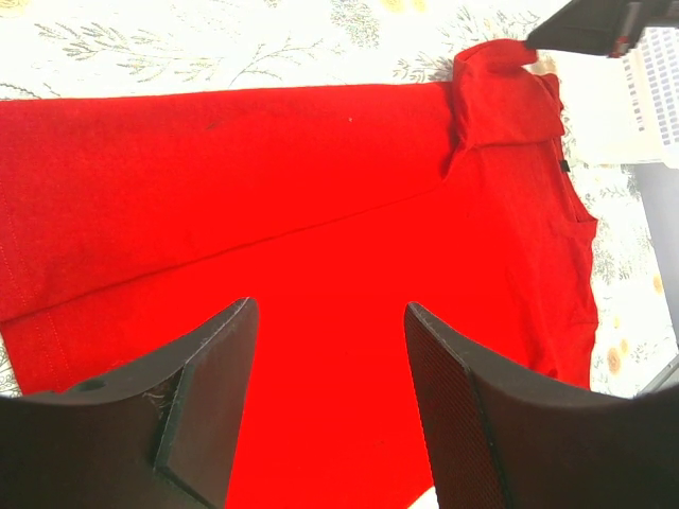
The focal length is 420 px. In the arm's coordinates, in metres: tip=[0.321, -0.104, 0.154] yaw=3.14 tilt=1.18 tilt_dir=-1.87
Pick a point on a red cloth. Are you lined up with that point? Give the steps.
Red cloth: at (156, 211)
Going straight down, the gripper lands at: (206, 324)
Error right in the image ≈ -0.036 m
Error up in the image ≈ 0.065 m
Image right, in the arm's axes = (cos(yaw), sin(yaw)) = (cos(3.14), sin(3.14)) = (-1.000, 0.002)
Image up, in the arm's axes = (-sin(yaw), cos(yaw)) = (-0.002, -1.000)
Move = error right × image right + error up × image up = -0.036 × (-1.000, 0.002) + 0.065 × (-0.002, -1.000) = (0.036, -0.065) m
Target = tip + move = (0.321, -0.104) + (0.036, -0.065) = (0.357, -0.169) m
Length of the move = √(0.036² + (-0.065)²) = 0.074 m
Lined up (within 0.02 m)? 0.074 ≥ 0.02, so no
